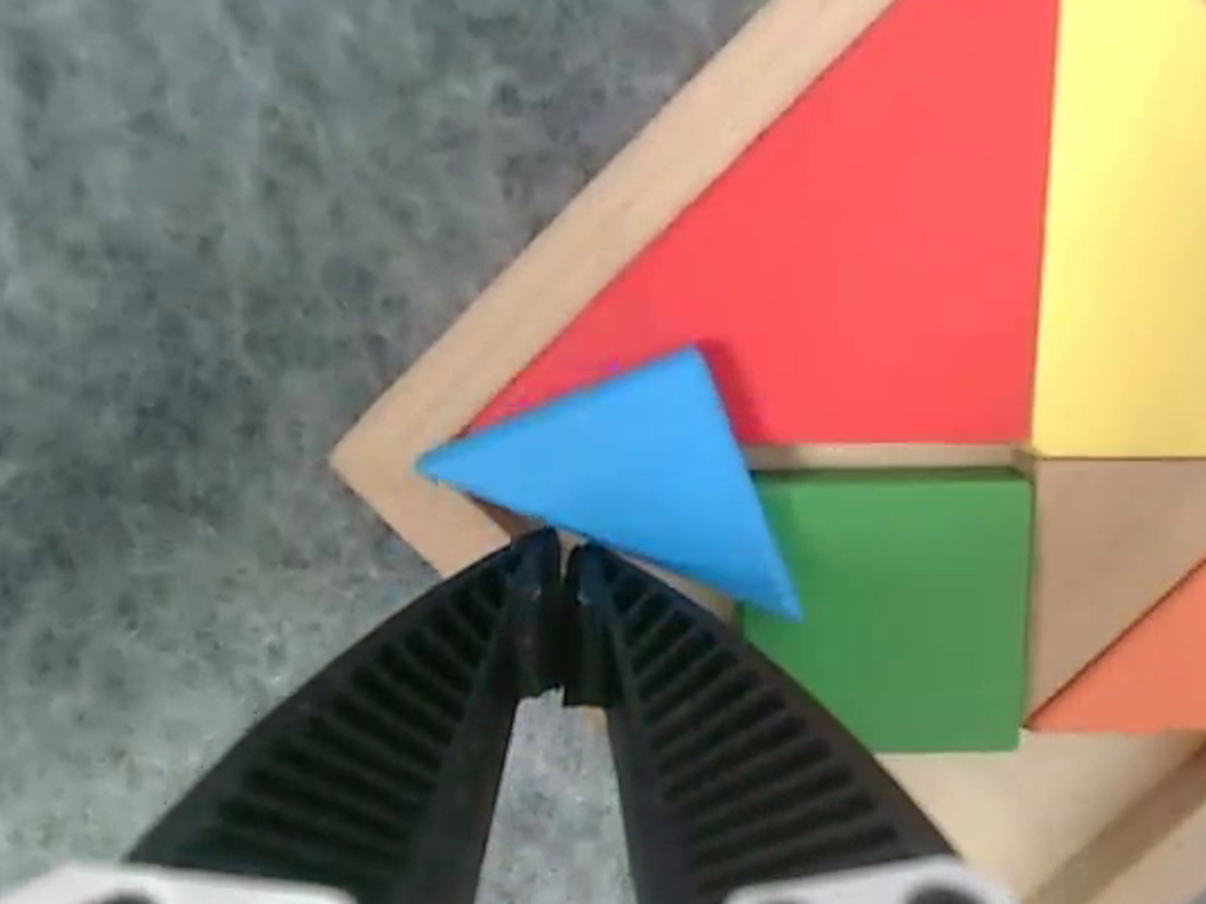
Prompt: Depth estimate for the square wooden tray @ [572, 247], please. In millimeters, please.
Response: 122 mm

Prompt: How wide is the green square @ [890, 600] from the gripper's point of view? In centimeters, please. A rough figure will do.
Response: 4 cm

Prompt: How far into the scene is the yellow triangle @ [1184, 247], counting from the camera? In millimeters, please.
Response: 121 mm

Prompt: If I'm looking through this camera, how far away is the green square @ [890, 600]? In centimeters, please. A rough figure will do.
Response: 13 cm

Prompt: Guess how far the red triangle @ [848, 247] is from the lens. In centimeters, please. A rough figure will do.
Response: 12 cm

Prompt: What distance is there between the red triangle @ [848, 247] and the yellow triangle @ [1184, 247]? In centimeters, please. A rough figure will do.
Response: 4 cm

